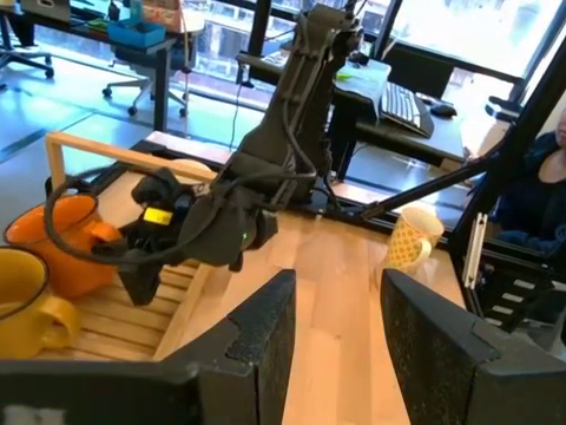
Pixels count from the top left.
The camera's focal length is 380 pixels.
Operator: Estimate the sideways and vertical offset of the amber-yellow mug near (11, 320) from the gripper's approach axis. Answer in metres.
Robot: 0.301 m left / 0.170 m down
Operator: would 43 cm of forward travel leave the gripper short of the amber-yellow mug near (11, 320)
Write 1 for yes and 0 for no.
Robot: 0
